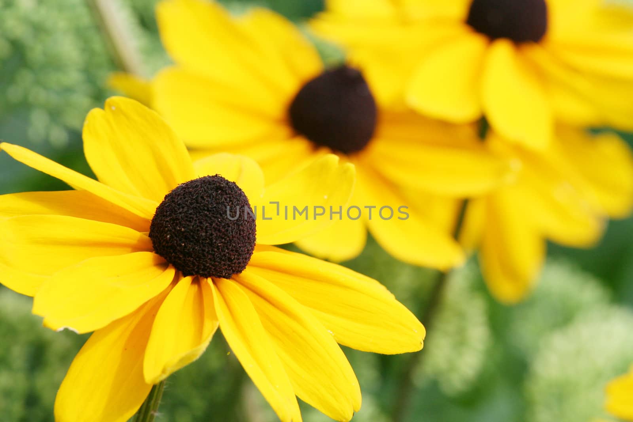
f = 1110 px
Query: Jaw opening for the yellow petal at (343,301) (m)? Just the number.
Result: 0.01
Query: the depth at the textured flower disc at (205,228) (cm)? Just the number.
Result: 18
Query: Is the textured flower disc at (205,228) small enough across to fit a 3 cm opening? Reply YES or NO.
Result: YES
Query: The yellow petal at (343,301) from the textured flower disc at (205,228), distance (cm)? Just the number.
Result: 3
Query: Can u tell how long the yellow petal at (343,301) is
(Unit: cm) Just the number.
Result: 3
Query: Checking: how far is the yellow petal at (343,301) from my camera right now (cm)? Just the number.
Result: 19
